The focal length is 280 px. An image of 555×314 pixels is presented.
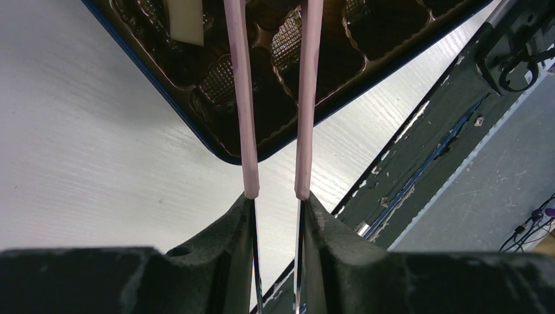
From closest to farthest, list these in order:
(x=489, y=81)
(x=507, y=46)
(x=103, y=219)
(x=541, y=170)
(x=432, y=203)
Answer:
(x=103, y=219)
(x=507, y=46)
(x=489, y=81)
(x=432, y=203)
(x=541, y=170)

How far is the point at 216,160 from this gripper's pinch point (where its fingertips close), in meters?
0.068

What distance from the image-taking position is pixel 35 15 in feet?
0.412

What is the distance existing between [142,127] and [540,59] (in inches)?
13.75

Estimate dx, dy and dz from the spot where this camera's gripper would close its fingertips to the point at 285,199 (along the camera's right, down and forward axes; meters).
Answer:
(0.005, 0.017, 0.094)

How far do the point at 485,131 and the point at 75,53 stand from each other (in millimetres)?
369

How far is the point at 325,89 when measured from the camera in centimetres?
14.7

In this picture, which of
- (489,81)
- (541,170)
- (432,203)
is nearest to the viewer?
(489,81)

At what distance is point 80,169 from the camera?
0.542 ft

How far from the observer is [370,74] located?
0.148 metres

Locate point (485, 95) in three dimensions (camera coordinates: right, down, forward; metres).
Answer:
(0.201, -0.062, 0.277)

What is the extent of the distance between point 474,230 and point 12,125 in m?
0.529

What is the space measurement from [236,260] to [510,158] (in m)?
0.424

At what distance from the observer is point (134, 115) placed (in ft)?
0.532

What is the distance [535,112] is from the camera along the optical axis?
0.331 metres

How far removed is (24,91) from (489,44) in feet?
1.078

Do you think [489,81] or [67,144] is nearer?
[67,144]

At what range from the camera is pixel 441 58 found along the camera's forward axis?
0.236 metres

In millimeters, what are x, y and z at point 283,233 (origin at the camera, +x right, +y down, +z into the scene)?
(2, 70, 264)

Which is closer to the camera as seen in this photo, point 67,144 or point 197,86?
point 197,86

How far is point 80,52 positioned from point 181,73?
6.3 centimetres

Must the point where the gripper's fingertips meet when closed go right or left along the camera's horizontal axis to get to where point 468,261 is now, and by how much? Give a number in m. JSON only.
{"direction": "right", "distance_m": 0.024}

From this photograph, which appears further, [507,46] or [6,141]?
[507,46]

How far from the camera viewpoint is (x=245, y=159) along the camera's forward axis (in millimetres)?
115

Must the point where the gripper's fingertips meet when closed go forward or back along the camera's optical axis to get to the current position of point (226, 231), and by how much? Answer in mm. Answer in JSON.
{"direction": "back", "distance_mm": 60}

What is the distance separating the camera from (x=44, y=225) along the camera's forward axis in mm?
173

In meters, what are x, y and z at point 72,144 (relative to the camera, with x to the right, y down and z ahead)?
(-0.117, -0.008, 0.157)
